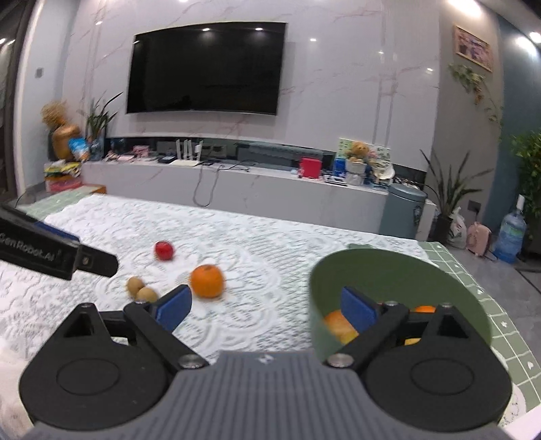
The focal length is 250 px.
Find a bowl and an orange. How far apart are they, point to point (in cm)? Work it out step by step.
Bowl: pixel (389, 271), depth ≈ 28.8 cm
Orange: pixel (207, 281), depth ≈ 29.2 cm
Difference across the image ≈ 22.4 cm
Depth difference = 29.2 - 28.8 = 0.4 cm
Total distance = √(difference across the image² + depth difference²) = √(22.4² + 0.4²) = 22.4 cm
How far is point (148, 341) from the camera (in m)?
0.064
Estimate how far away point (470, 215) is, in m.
1.719
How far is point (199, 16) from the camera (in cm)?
138.7
